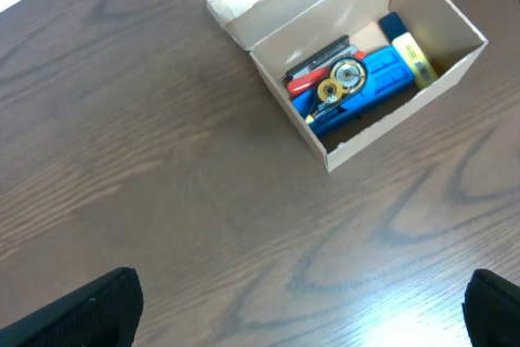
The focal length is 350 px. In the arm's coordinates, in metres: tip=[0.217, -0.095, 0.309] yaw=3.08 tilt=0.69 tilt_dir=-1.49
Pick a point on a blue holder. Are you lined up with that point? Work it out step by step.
Blue holder: pixel (389, 76)
Going straight down, the gripper lands at: (329, 253)
Gap right in the picture ≈ 0.073 m
Gap up in the picture ≈ 0.202 m
Picture right, in the arm's axes = (cos(yaw), sin(yaw)) = (cos(3.08), sin(3.08)) = (-0.998, 0.062)
Picture up, in the arm's axes = (-sin(yaw), cos(yaw)) = (-0.062, -0.998)
Move = gap right × picture right + gap up × picture up = 0.073 × (-0.998, 0.062) + 0.202 × (-0.062, -0.998) = (-0.085, -0.197) m
Goal = tip + move = (0.217, -0.095) + (-0.085, -0.197) = (0.132, -0.292) m
Distance to move = √((-0.085)² + (-0.197)²) = 0.215 m
Lined up (within 0.02 m)? 0.215 ≥ 0.02, so no
